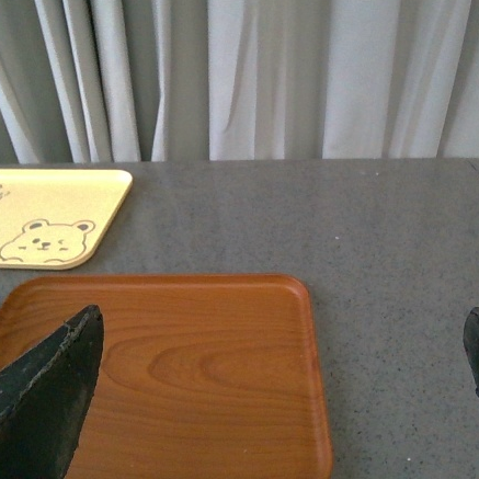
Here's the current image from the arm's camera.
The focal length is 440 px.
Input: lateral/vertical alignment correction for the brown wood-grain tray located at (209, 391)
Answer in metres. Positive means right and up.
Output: (-0.040, -0.228)
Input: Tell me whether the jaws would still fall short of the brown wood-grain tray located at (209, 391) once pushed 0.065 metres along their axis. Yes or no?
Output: Yes
